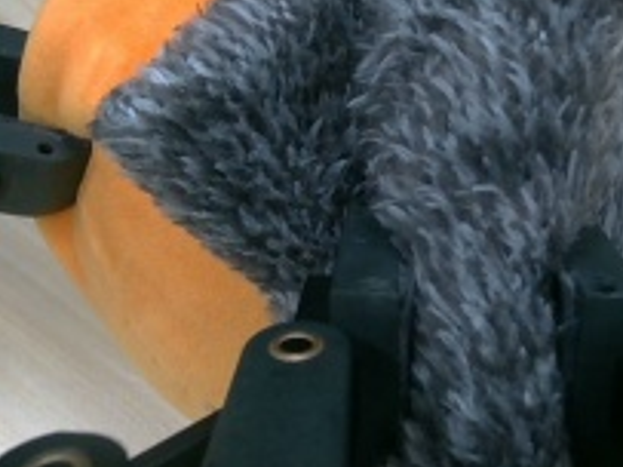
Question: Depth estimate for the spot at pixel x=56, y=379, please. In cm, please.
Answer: 20.0 centimeters or so.

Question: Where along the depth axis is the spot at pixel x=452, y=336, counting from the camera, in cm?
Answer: I'd estimate 7.7 centimeters.

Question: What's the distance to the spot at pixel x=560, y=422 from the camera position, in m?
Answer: It's 0.076 meters away.

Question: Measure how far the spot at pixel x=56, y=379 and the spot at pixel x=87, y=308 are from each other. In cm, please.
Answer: It comes to 2.1 centimeters.

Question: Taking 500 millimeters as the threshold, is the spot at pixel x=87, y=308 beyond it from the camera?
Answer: no

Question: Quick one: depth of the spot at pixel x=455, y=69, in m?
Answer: 0.080 meters from the camera.

